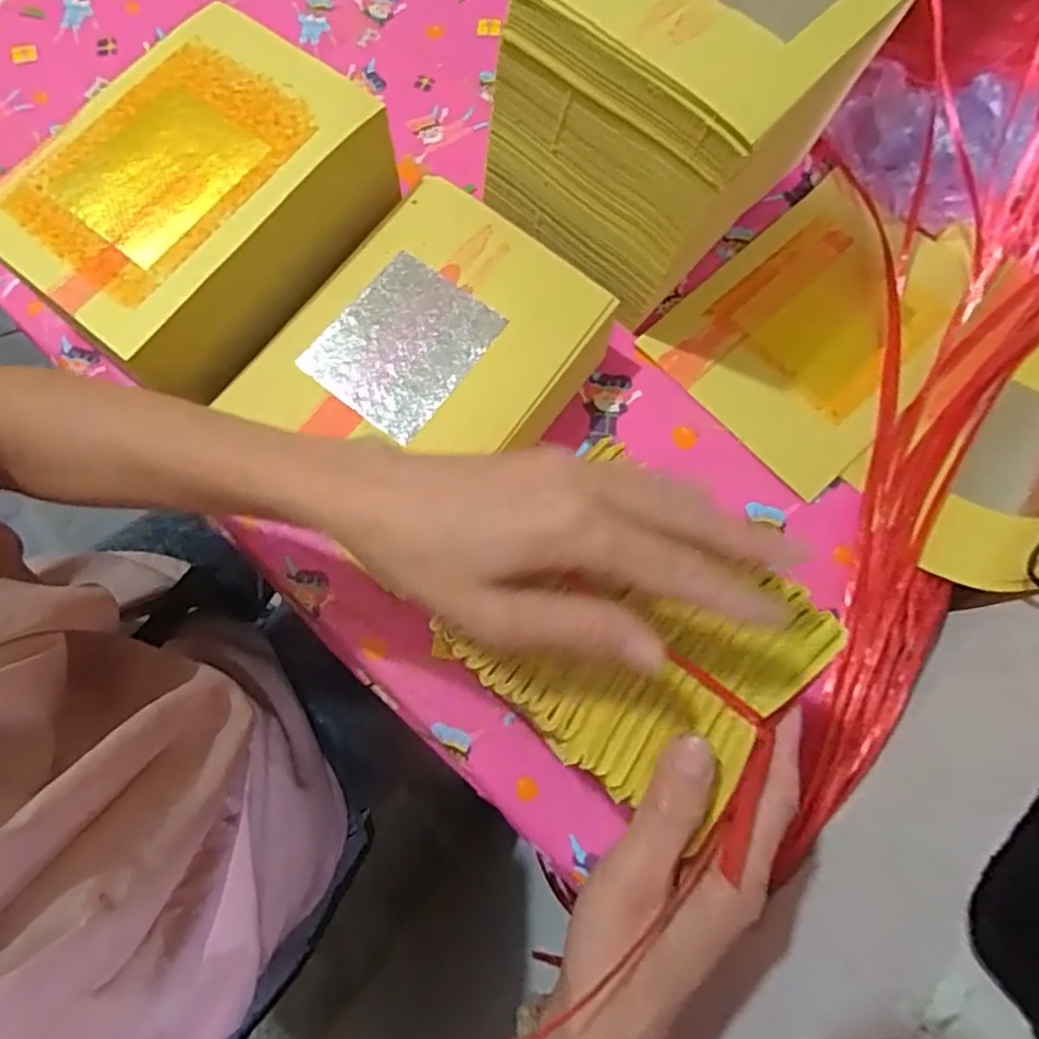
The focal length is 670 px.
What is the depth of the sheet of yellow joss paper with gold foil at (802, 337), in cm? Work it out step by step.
Opposite edges: (962, 232), (755, 457)
Real size ~ 23.0 cm
Size in the image = sqrt((962 - 755)**2 + (457 - 232)**2) = 306 px
Distance from the camera = focal length * real size / size in the image = 670 * 23.0 / 306 = 50.4 cm
